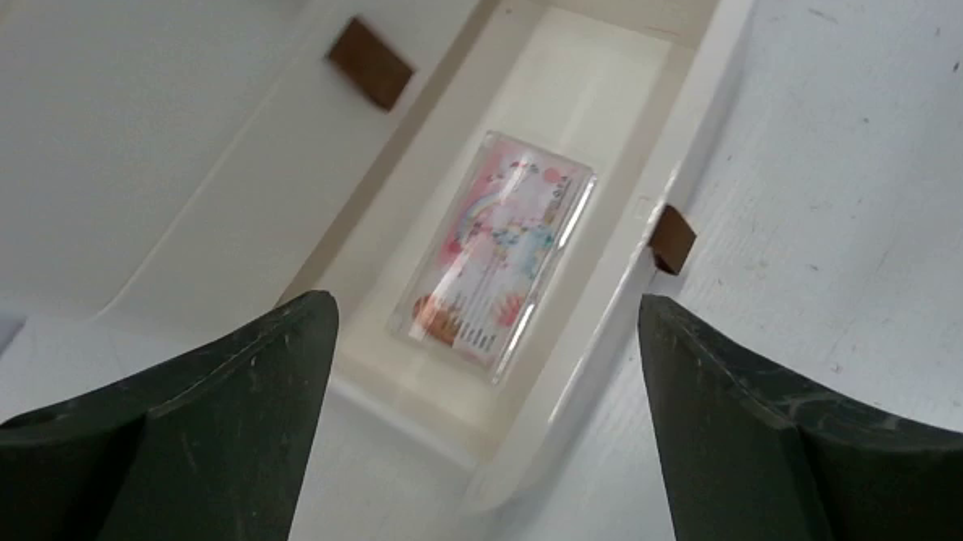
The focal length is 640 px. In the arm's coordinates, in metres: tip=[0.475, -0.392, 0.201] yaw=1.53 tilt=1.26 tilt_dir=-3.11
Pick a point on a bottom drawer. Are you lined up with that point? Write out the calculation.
Bottom drawer: pixel (595, 54)
Spot straight below the gripper: (556, 376)
Gap right in the picture ~ 0.018 m
Gap up in the picture ~ 0.186 m
Picture right, in the arm's axes = (cos(yaw), sin(yaw)) = (cos(1.53), sin(1.53)) = (0.041, 0.999)
Picture up, in the arm's axes = (-sin(yaw), cos(yaw)) = (-0.999, 0.041)
Move = gap right * picture right + gap up * picture up = 0.018 * (0.041, 0.999) + 0.186 * (-0.999, 0.041) = (-0.185, 0.026) m
Goal = tip + move = (0.475, -0.392) + (-0.185, 0.026) = (0.290, -0.366) m
Length of the move = sqrt((-0.185)**2 + 0.026**2) = 0.187 m
Lined up (within 0.02 m)? 0.187 >= 0.02, so no
